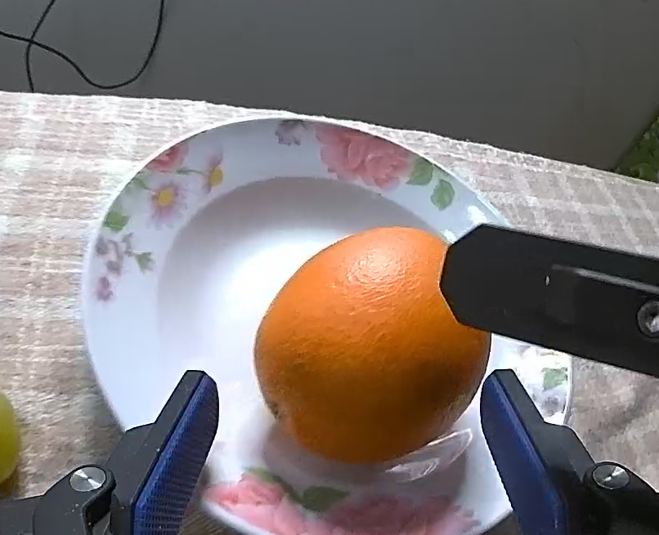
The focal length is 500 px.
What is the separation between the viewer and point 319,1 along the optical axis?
1.608 ft

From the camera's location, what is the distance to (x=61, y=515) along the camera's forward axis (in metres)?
0.065

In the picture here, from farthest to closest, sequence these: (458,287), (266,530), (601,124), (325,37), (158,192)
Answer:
(601,124), (325,37), (158,192), (266,530), (458,287)

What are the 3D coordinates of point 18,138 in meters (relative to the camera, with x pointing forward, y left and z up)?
(0.206, 0.153, 0.061)

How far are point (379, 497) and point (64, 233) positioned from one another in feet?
0.509

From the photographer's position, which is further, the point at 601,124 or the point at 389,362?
the point at 601,124

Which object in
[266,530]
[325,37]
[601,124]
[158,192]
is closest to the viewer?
[266,530]

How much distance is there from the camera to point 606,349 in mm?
69

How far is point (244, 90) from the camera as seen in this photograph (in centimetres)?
56.9

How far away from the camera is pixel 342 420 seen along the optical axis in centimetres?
12.3

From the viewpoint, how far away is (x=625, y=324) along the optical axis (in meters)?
0.064

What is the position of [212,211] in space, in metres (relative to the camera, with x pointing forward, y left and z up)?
(0.192, 0.045, 0.022)

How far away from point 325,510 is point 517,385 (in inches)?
2.52

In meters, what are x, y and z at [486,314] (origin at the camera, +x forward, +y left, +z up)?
(0.086, -0.028, -0.008)

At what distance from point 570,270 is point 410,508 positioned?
0.096 m

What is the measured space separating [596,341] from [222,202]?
6.12 inches

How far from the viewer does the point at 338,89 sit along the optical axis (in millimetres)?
596

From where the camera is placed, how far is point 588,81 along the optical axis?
653 mm

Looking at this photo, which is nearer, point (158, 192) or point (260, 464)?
point (260, 464)

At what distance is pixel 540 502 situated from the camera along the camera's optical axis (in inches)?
3.03

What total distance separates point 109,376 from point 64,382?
0.130ft

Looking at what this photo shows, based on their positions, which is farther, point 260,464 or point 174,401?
point 260,464

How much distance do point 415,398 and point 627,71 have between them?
0.765 m
